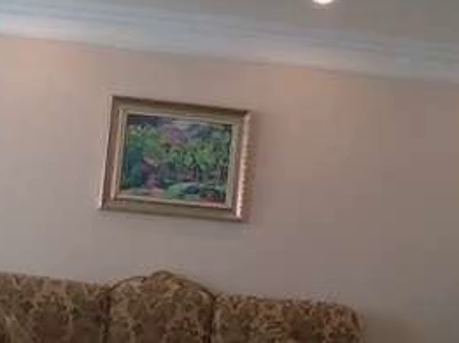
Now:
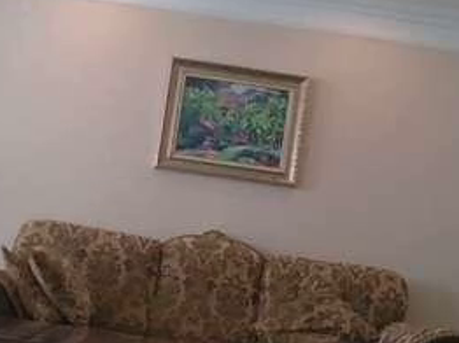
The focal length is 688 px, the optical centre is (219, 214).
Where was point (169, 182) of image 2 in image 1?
[114, 224]
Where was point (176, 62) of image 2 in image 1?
[116, 99]
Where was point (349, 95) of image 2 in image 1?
[293, 126]
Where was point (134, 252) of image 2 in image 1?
[80, 301]
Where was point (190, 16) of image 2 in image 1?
[128, 52]
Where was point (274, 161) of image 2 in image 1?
[219, 197]
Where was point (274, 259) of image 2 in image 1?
[224, 300]
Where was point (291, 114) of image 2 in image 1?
[235, 148]
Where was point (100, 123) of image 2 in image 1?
[41, 166]
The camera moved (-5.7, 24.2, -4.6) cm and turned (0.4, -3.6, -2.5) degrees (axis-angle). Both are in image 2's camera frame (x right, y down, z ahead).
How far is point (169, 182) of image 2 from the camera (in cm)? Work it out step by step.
Same point in image 1: (114, 224)
Lens distortion: small
Without the rotation = (114, 224) rotated by (-0.4, 3.6, 2.5) degrees = (157, 225)
Disparity in y = 225 − 182 = 43 px
Pixels from centre = 225 − 214 = 11 px
Depth = (focal length × move down − pixels from centre × move ahead) / disparity = (688 × 24.2 − 11 × (-4.6)) / 43 = (16649.6 − (-50.6)) / 43 = 16700.2 / 43 = 388.4 cm
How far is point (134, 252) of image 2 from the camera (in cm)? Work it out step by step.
Same point in image 1: (80, 301)
Lens distortion: small
Without the rotation = (80, 301) rotated by (-0.4, 3.6, 2.5) degrees = (121, 300)
Disparity in y = 300 − 252 = 48 px
Pixels from centre = 300 − 214 = 86 px
Depth = (focal length × move down − pixels from centre × move ahead) / disparity = (688 × 24.2 − 86 × (-4.6)) / 48 = (16649.6 − (-395.6)) / 48 = 17045.2 / 48 = 355.1 cm
